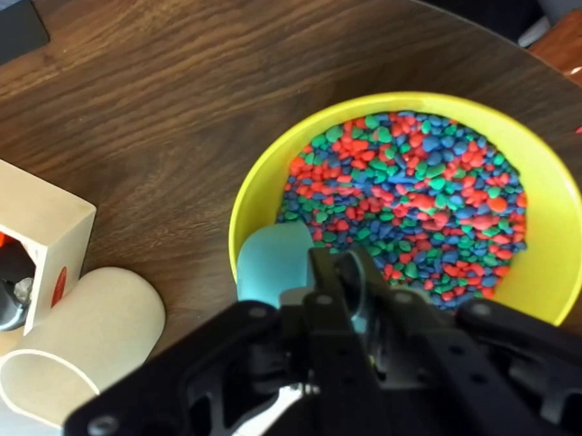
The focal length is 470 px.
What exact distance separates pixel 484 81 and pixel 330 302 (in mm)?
192

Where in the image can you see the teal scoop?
(271,263)

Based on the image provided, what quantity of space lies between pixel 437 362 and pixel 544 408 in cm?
3.3

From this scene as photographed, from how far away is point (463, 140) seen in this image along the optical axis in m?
0.24

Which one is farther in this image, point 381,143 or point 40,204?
point 40,204

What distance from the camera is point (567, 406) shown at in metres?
0.11

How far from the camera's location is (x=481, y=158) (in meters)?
0.24

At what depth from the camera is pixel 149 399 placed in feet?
0.29

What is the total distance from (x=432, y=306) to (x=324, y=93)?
18.2 centimetres

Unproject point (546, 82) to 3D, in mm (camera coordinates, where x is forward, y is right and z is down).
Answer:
(260, 134, -71)

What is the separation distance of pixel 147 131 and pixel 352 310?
21.7cm

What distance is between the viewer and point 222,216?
1.088 ft

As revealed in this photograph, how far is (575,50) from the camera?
64.3cm

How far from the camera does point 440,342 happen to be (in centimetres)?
10.3

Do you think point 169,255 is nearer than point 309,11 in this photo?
No

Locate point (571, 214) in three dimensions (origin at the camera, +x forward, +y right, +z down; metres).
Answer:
(0.227, 0.128, -0.001)

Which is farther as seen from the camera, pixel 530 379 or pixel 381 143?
pixel 381 143

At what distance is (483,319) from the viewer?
4.75 inches
